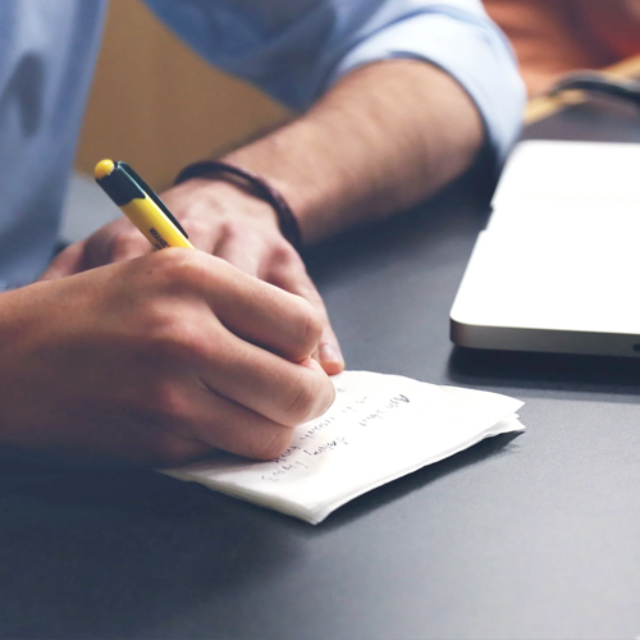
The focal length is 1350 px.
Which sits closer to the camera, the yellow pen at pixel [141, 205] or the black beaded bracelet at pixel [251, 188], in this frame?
The yellow pen
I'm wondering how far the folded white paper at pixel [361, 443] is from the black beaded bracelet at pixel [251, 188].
Approx. 24.2 centimeters
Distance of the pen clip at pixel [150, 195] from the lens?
Approx. 52.7 centimeters
